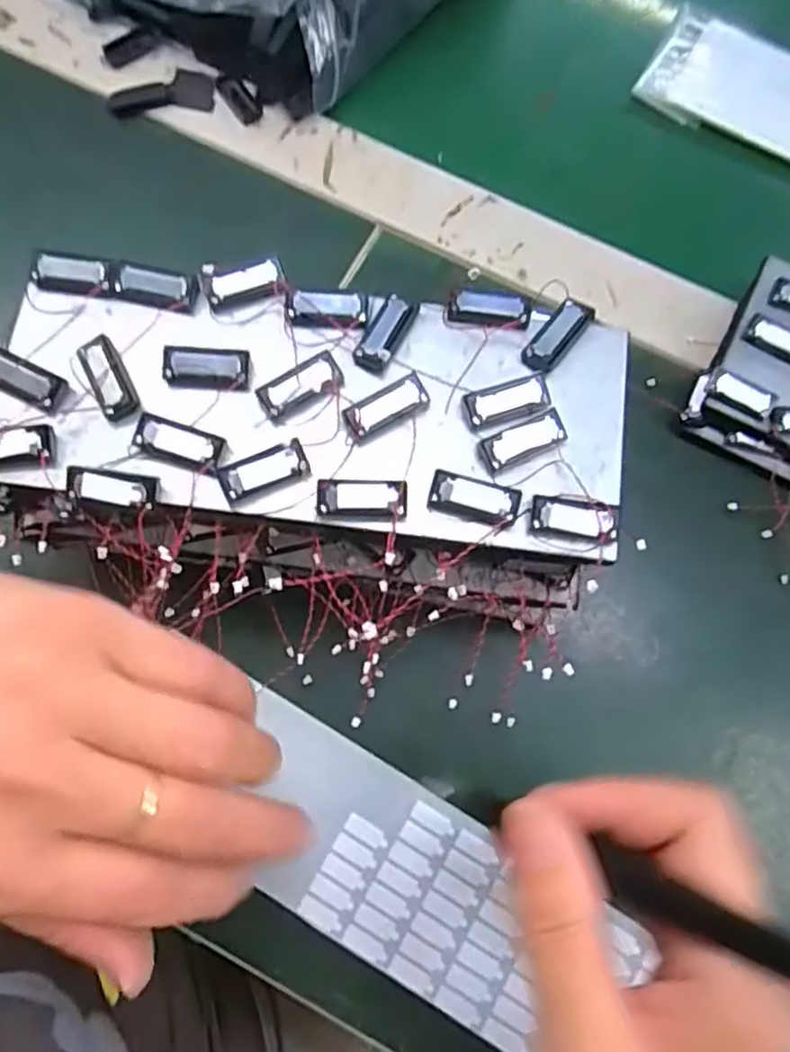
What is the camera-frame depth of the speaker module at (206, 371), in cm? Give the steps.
Edge pixels: (162, 366), (250, 371)
True size across the line of sight: about 2.8 cm
Apparent size = sqrt((250 - 162)^2 + (371 - 366)^2) = 88 px
Focal length: about 680 px
Distance = focal length * true size / apparent size = 680 * 2.8 / 88 = 21.6 cm
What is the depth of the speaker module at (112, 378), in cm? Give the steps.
Edge pixels: (91, 340), (127, 419)
True size across the line of sight: about 2.7 cm
Apparent size = sqrt((127 - 91)^2 + (419 - 340)^2) = 87 px
Distance = focal length * true size / apparent size = 680 * 2.7 / 87 = 21.1 cm
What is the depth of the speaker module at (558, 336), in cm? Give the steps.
Edge pixels: (584, 305), (530, 369)
True size across the line of sight: about 2.8 cm
Apparent size = sqrt((584 - 530)^2 + (369 - 305)^2) = 84 px
Distance = focal length * true size / apparent size = 680 * 2.8 / 84 = 22.7 cm
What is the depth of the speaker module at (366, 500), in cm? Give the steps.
Edge pixels: (316, 499), (406, 501)
True size across the line of sight: about 2.8 cm
Apparent size = sqrt((406 - 316)^2 + (501 - 499)^2) = 90 px
Distance = focal length * true size / apparent size = 680 * 2.8 / 90 = 21.2 cm
